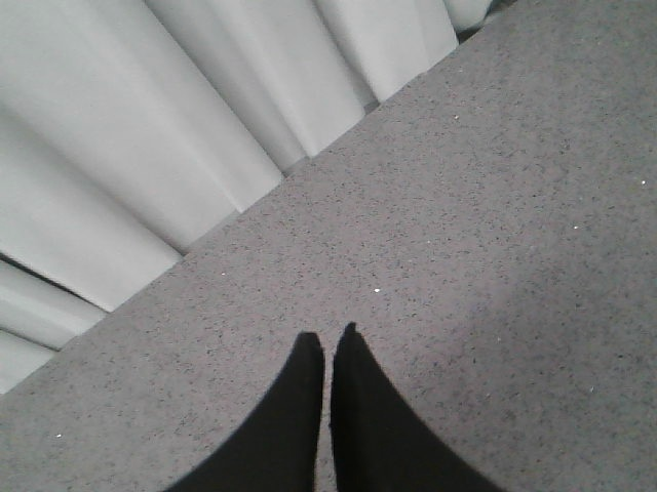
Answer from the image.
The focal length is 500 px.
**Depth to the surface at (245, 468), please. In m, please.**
0.065 m

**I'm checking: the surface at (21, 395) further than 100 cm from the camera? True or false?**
False

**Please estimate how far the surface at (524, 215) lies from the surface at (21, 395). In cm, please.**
58.5 cm

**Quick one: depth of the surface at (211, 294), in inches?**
22.5 in

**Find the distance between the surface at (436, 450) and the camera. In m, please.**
0.071 m

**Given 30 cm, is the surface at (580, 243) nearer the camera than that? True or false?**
False

